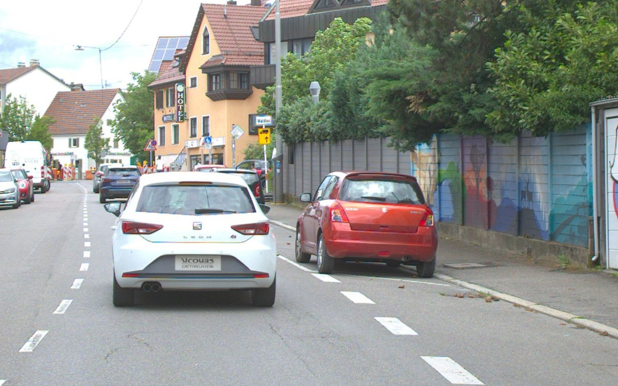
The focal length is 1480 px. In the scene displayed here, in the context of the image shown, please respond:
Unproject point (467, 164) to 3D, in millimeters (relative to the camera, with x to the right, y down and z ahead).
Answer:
(3120, -550, 29036)

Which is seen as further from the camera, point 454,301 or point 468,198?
point 468,198

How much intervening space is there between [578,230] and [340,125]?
64.7ft

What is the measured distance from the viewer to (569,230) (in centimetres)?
2286

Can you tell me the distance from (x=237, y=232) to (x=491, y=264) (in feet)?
30.9

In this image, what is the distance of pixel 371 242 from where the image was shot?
818 inches

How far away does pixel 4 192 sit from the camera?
5192 cm

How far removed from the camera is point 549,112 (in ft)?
71.4

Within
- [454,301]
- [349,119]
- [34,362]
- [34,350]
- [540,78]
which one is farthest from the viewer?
[349,119]

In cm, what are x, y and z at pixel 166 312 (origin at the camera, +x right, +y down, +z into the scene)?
(-147, 123, 1532)

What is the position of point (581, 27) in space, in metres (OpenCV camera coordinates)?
(3.91, -2.36, 21.21)

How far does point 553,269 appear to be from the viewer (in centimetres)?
2172

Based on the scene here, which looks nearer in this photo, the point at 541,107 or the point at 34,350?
the point at 34,350

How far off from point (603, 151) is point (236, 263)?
8191 millimetres

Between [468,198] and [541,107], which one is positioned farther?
[468,198]

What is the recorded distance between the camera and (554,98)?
2156cm

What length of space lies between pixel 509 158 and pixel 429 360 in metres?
14.5

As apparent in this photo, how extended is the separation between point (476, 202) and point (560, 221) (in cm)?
515

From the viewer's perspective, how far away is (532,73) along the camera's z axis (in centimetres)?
2217

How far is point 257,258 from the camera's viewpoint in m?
14.7

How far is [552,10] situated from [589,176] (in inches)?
111

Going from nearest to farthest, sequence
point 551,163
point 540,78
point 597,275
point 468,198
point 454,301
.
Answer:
point 454,301, point 597,275, point 540,78, point 551,163, point 468,198

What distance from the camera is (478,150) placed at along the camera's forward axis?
28.2 metres
